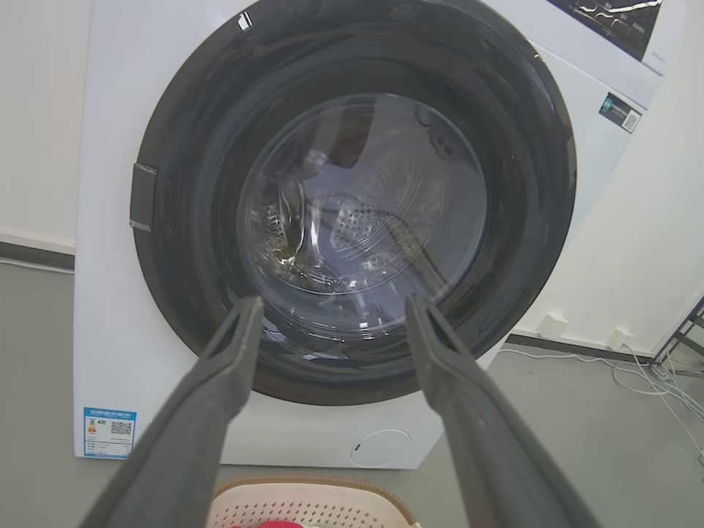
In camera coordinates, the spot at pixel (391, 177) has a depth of 43.9 cm.
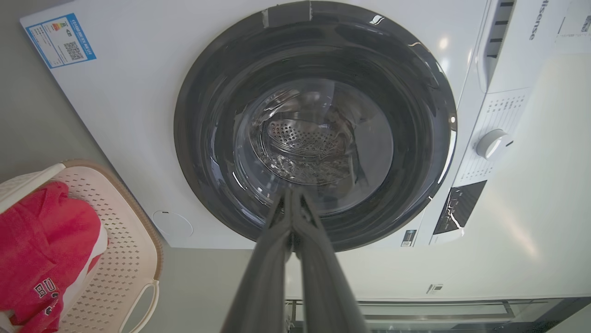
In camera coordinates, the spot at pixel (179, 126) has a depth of 39.1 cm.
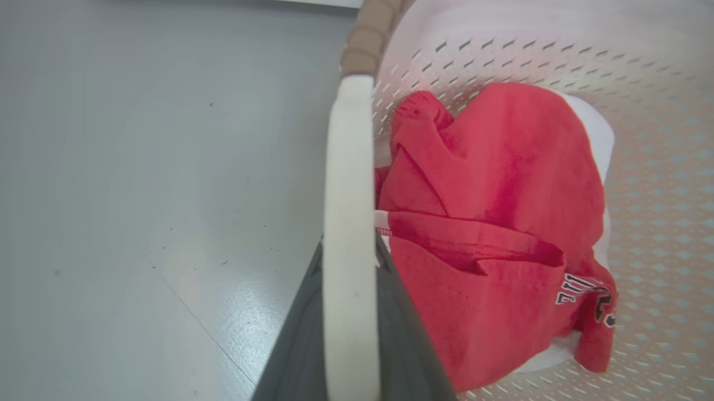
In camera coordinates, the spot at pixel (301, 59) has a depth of 23.6 cm.
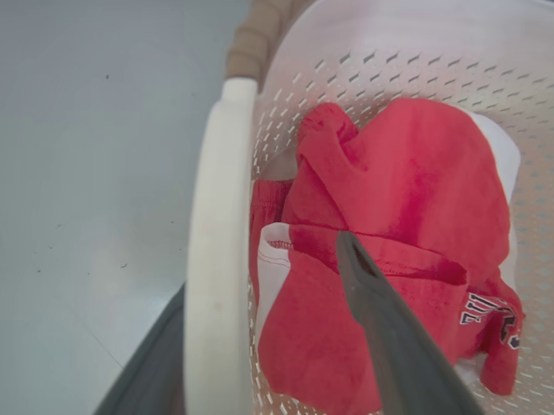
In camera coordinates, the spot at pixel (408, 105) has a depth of 15.2 cm.
